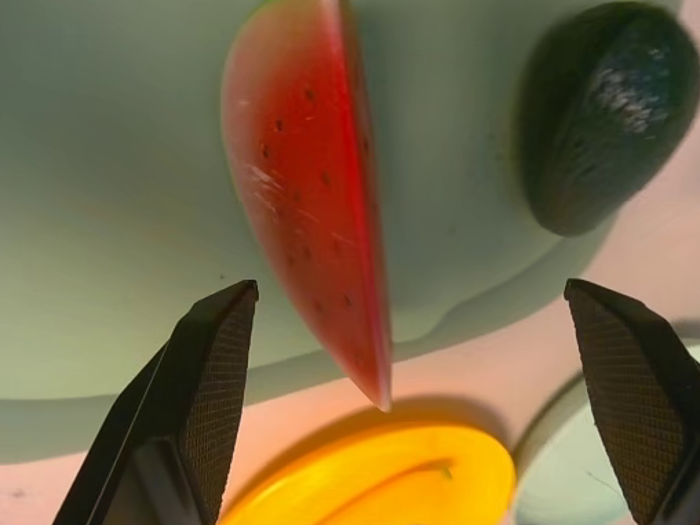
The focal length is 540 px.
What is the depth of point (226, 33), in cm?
16.5
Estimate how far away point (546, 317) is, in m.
0.30
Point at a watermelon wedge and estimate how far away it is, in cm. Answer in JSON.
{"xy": [296, 128], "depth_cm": 14.3}
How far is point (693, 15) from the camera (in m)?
0.23
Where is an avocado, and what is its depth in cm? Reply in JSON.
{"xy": [612, 81], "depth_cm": 17.3}
